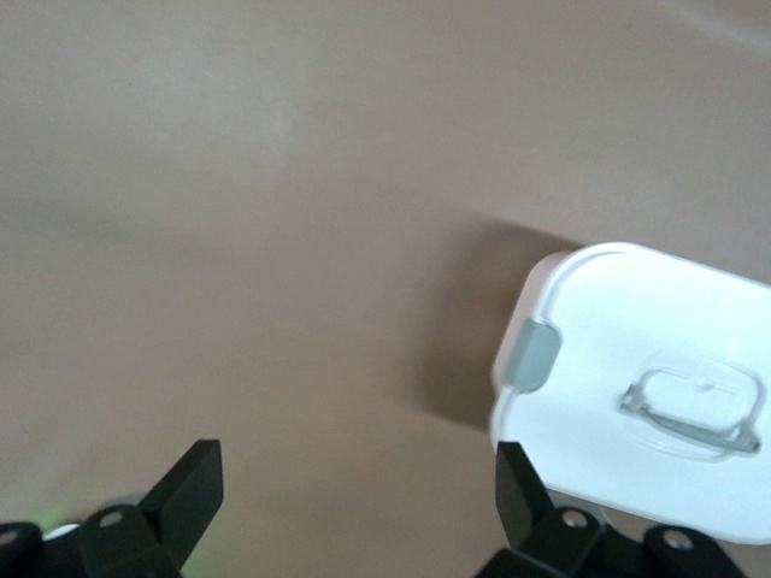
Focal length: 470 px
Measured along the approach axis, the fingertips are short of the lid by 264 mm.
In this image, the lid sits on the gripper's right.
